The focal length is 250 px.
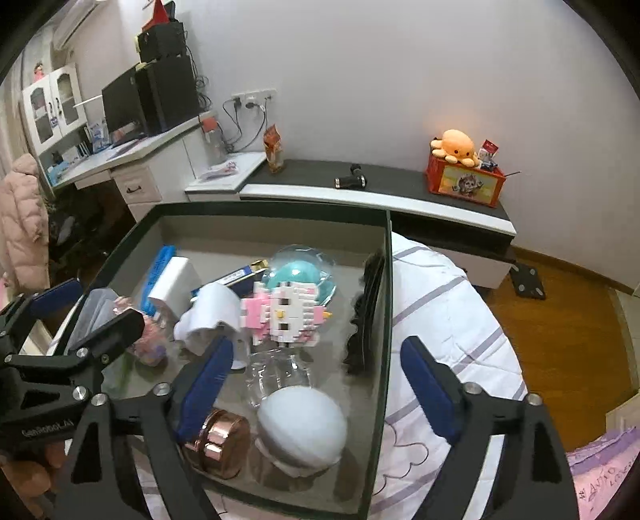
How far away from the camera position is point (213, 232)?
0.27 m

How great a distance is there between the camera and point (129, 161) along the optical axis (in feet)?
2.45

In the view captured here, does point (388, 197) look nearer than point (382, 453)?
No

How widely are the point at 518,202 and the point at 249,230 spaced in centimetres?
142.9

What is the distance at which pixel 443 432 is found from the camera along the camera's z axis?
62 millimetres

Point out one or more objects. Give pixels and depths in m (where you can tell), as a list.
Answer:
- striped white cloth (447, 320): 0.195 m
- pink-and-white brick cat (286, 312): 0.156 m
- clear dome (299, 267)
- black hair clip (366, 312): 0.184 m

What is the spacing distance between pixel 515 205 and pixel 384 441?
144.8cm

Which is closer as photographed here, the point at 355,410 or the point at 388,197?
the point at 355,410

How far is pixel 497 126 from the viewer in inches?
29.51

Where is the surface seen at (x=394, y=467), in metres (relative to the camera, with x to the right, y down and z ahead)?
(0.054, 0.132, 0.124)

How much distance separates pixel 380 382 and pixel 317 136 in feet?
3.92

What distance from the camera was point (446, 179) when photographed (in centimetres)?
85.3

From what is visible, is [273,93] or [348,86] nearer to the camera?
[348,86]

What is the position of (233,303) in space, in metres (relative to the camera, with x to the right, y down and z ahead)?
(-0.059, 0.022, 0.173)

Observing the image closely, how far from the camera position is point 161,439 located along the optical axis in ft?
0.15

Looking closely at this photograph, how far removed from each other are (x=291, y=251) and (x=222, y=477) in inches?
7.22

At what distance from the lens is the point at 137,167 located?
76.6 centimetres

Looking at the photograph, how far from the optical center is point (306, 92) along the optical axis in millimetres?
909
